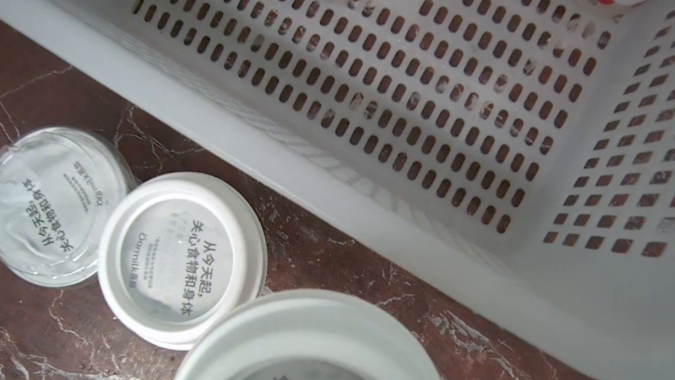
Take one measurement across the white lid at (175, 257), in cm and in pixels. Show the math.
True size: about 6.9 cm
Edge pixels: (110, 307), (247, 203)
Size in pixels = sqrt((247 - 110)^2 + (307 - 203)^2) = 172 px
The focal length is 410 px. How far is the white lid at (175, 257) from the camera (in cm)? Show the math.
Distance = focal length * true size / size in pixels = 410 * 6.9 / 172 = 16.4 cm
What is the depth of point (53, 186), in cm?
19.9
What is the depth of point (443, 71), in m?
0.24
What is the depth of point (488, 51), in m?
0.23
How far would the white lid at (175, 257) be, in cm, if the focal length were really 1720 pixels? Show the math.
Distance = focal length * true size / size in pixels = 1720 * 6.9 / 172 = 69.0 cm
